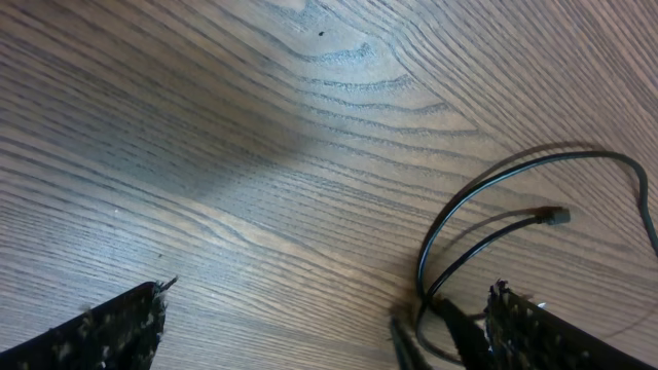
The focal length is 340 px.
Question: Robot, how far are your fingertips from the small connector? Round it. Reply in plain English.
Answer: Straight-line range from the fingertips to the small connector: 25 centimetres.

